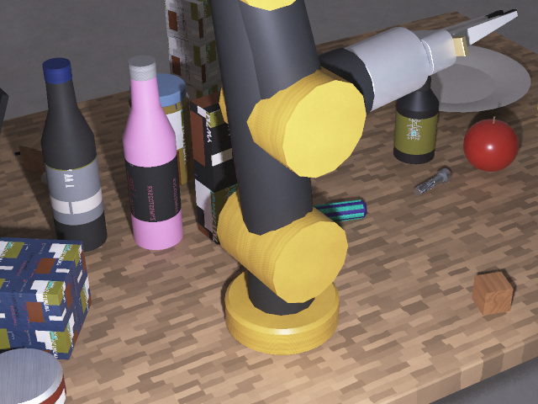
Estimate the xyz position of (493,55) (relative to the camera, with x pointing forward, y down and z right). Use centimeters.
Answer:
(154.4, -23.5, 36.1)

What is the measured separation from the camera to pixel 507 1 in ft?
12.215

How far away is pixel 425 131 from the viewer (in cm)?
126.8

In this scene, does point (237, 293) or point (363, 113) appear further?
point (237, 293)

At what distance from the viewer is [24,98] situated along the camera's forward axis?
3.089m

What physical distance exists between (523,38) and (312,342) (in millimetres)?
2697

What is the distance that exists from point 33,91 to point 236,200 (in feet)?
7.610

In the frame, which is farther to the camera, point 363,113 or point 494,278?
point 494,278

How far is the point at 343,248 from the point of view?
957 mm

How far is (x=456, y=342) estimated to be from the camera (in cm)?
99.5

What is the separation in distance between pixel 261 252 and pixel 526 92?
675mm

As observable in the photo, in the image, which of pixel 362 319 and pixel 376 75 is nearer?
pixel 376 75

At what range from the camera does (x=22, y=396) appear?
0.890 metres

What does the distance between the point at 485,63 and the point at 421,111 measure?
335mm

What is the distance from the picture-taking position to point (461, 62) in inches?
60.85

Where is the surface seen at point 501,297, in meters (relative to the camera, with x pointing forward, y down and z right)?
(1.021, 0.102, 0.248)

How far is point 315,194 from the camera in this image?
4.049ft
